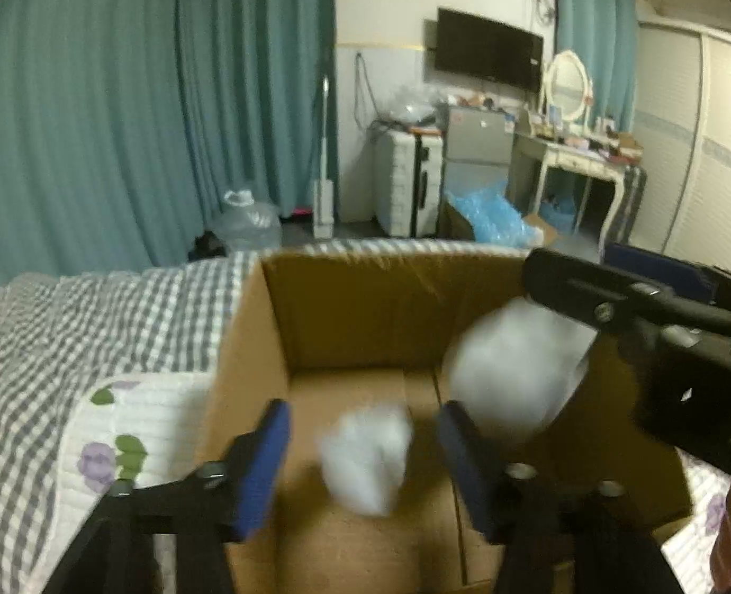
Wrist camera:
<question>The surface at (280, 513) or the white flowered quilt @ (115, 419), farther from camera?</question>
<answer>The white flowered quilt @ (115, 419)</answer>
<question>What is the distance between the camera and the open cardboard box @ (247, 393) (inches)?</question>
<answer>Approx. 6.0 inches</answer>
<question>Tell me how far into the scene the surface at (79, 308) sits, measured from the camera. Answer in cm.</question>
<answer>Approx. 32.9 centimetres</answer>
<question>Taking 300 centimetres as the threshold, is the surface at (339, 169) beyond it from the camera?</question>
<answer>No</answer>
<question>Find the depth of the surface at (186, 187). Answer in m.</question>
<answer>Approx. 1.641 metres</answer>
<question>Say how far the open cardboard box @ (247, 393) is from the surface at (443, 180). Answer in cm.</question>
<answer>Approx. 167.5 centimetres</answer>
